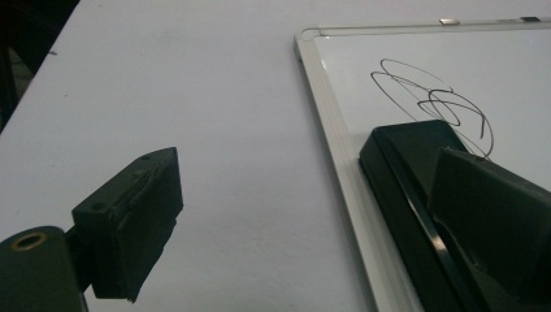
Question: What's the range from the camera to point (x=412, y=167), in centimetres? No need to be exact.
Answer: ~15 centimetres

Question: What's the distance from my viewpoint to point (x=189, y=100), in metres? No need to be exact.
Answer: ~0.22 metres

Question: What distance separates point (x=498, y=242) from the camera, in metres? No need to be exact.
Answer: ~0.07 metres

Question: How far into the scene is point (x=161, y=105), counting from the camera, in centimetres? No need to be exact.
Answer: ~22 centimetres

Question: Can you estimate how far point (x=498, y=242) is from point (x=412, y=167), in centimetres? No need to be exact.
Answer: ~7 centimetres

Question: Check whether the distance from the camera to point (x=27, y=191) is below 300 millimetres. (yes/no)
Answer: yes

